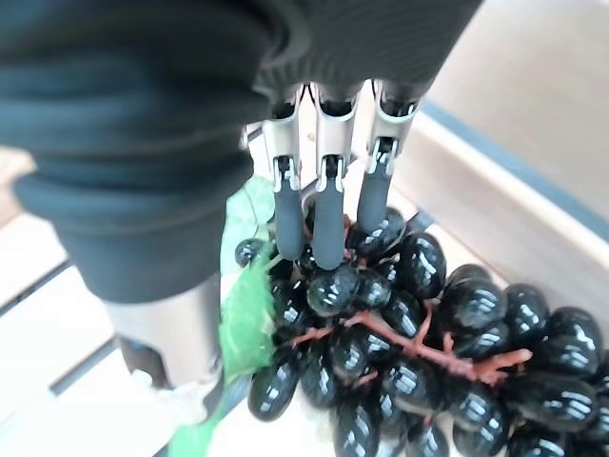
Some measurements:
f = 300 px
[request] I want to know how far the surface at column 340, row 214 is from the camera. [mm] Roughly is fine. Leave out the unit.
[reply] 129
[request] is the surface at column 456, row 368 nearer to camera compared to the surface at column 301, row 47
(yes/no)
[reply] no
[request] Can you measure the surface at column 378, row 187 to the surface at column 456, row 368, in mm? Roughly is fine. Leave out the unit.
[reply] 84
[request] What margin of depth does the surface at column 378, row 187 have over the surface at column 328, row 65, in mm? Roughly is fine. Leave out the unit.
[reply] 62
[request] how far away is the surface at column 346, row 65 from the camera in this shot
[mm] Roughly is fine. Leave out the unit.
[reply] 68
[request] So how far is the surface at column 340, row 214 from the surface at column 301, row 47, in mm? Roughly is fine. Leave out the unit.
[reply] 78
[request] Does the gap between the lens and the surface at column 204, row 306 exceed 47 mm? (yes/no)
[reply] yes
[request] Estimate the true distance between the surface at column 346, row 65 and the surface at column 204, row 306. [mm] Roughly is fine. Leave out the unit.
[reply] 66
